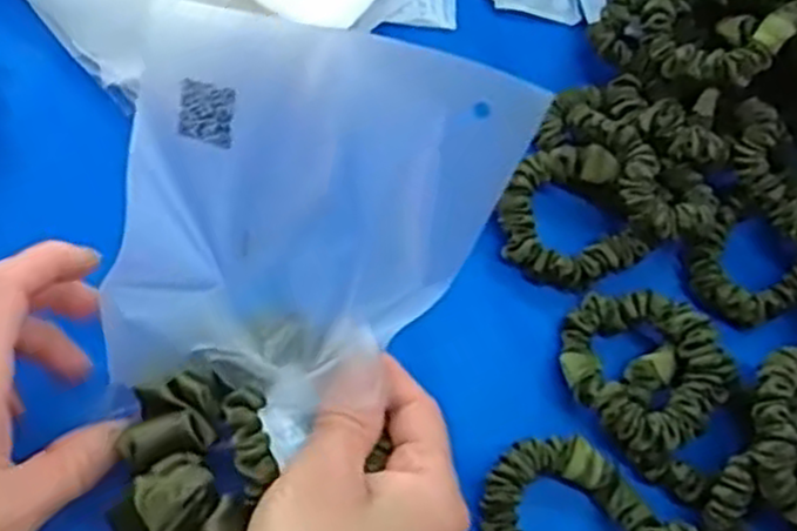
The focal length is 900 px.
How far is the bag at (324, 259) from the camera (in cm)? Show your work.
Endpoints: (388, 38), (280, 466)
Real size: about 14.8 cm
Apparent size = sqrt((388 - 280)^2 + (466 - 38)^2) = 441 px
Distance = focal length * real size / apparent size = 900 * 14.8 / 441 = 30.2 cm
